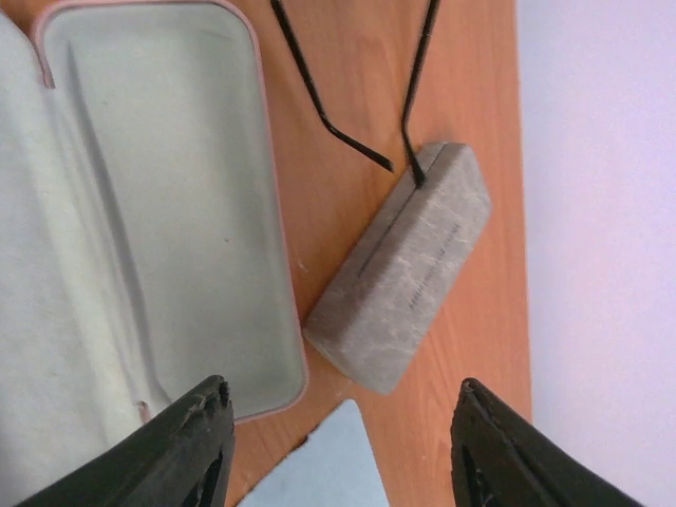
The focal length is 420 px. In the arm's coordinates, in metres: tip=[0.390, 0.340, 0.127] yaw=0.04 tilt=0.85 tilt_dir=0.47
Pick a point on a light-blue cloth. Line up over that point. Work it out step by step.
Light-blue cloth: at (332, 470)
Going straight down, the gripper lands at: (167, 306)
Error right in the image ≈ 0.104 m
Error up in the image ≈ -0.139 m
Image right, in the arm's axes = (cos(yaw), sin(yaw)) = (cos(0.04), sin(0.04)) = (0.999, 0.040)
Image up, in the arm's axes = (-sin(yaw), cos(yaw)) = (-0.040, 0.999)
Move = error right * image right + error up * image up = 0.104 * (0.999, 0.040) + (-0.139) * (-0.040, 0.999) = (0.109, -0.135) m
Goal = tip + move = (0.390, 0.340) + (0.109, -0.135) = (0.499, 0.205) m
Length of the move = sqrt(0.109^2 + (-0.135)^2) = 0.174 m
Lined up to begin with (within 0.02 m)? 0.174 >= 0.02, so no
